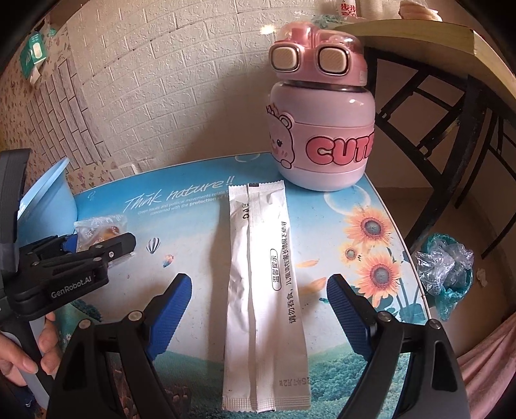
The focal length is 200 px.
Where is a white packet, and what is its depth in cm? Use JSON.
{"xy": [282, 358], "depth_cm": 8.7}
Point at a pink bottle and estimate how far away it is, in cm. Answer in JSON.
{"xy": [319, 111], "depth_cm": 12.7}
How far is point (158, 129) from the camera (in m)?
0.642
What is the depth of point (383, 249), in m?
0.137
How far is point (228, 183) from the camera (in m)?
0.219
